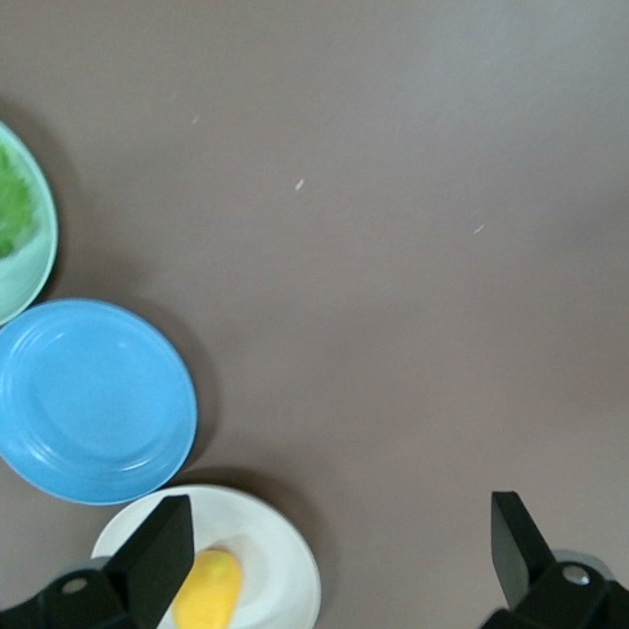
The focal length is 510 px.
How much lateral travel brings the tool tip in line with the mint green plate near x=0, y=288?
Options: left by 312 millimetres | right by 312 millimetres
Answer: left by 312 millimetres
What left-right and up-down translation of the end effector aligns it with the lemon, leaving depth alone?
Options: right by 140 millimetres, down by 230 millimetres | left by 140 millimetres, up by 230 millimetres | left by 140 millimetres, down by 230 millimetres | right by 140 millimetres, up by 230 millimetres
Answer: left by 140 millimetres, down by 230 millimetres
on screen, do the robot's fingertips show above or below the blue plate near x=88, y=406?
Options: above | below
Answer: below
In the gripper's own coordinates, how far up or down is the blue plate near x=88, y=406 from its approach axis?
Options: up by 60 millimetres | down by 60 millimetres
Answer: down by 60 millimetres
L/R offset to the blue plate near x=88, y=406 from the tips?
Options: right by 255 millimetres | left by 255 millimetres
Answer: left by 255 millimetres
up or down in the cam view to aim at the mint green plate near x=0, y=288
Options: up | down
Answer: up
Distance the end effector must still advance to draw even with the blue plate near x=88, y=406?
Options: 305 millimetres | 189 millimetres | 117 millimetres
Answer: 305 millimetres
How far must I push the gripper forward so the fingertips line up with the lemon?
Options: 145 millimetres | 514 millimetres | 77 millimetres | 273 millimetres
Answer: 273 millimetres
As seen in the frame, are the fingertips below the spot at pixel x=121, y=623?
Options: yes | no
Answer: no
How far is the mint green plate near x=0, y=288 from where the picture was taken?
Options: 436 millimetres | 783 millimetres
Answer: 436 millimetres
